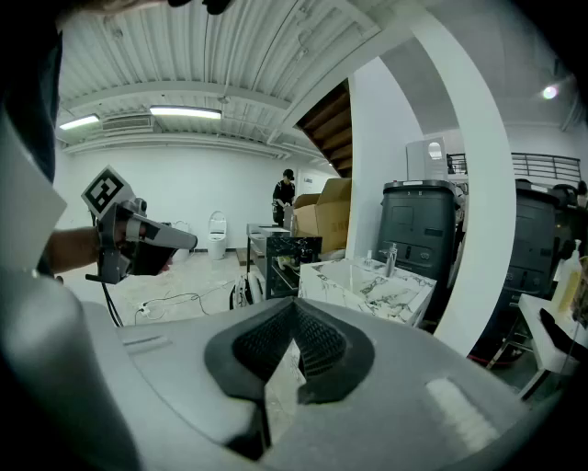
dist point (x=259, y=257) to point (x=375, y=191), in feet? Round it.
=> The Euclidean distance from point (x=259, y=257) to point (x=375, y=191) measures 5 feet.
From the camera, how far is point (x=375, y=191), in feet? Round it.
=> From where the picture was taken, point (x=375, y=191) is about 4 feet away.
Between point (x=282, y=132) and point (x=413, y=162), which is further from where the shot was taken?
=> Of the two, point (x=413, y=162) and point (x=282, y=132), the farther is point (x=282, y=132).
